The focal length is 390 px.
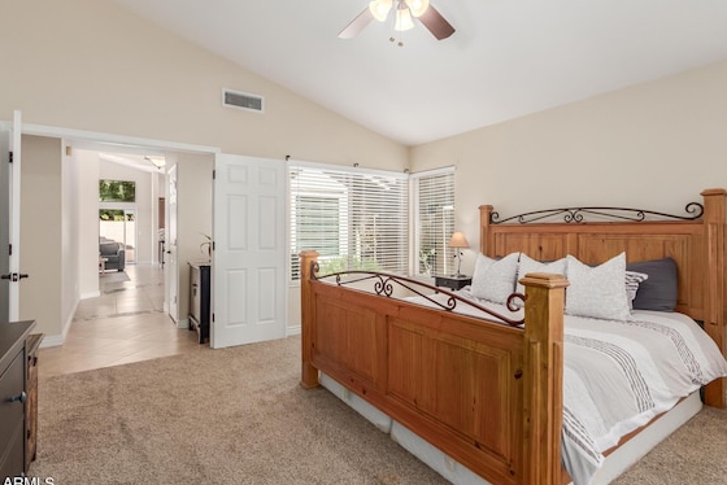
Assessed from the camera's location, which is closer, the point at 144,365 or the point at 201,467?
the point at 201,467

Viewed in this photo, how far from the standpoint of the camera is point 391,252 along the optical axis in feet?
19.1

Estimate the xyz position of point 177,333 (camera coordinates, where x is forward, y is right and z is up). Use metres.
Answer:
(5.02, -2.33, -1.14)

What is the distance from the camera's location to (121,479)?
213cm

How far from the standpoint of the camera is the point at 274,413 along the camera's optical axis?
9.28ft

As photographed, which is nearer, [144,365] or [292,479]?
[292,479]

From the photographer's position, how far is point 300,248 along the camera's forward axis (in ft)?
16.3

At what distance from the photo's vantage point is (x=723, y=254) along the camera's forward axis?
2.74 metres

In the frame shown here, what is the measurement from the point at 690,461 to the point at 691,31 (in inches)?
108

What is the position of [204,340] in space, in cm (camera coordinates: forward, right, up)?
(464, -184, -113)

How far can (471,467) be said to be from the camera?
1810mm

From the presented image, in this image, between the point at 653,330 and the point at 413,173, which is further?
the point at 413,173

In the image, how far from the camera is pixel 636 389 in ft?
6.48

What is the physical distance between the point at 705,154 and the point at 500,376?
2.66 meters

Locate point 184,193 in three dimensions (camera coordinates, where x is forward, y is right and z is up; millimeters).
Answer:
(5356, -2411, 668)

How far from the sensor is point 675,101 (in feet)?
9.89

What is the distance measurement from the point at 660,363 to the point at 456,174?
324cm

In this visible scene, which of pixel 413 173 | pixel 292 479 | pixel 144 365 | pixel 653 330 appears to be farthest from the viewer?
pixel 413 173

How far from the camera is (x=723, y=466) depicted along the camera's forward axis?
6.93 feet

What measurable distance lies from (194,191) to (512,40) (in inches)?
170

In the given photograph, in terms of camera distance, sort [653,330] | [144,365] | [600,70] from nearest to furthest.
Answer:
1. [653,330]
2. [600,70]
3. [144,365]

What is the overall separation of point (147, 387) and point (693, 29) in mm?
4907

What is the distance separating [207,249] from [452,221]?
348 centimetres
